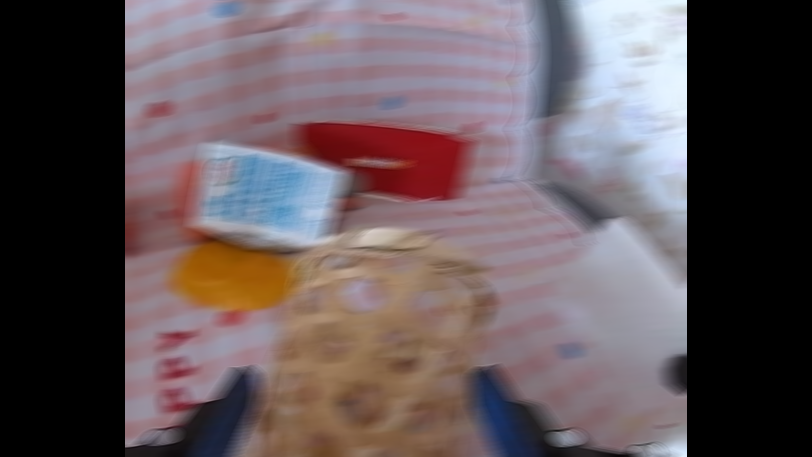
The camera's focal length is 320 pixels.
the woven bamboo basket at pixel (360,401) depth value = 7.9 cm
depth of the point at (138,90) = 17.7 cm
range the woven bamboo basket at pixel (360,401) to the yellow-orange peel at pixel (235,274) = 16.6 cm
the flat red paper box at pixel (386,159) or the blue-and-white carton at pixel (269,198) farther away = the flat red paper box
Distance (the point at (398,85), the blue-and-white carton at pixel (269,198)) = 17.6 cm
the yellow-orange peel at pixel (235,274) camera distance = 20.3 cm
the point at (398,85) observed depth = 30.7 cm
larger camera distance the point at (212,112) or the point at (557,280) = the point at (557,280)
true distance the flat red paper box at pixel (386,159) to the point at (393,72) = 9.2 cm
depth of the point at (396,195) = 32.9 cm
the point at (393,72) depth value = 29.6 cm
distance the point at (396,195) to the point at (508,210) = 13.4 cm
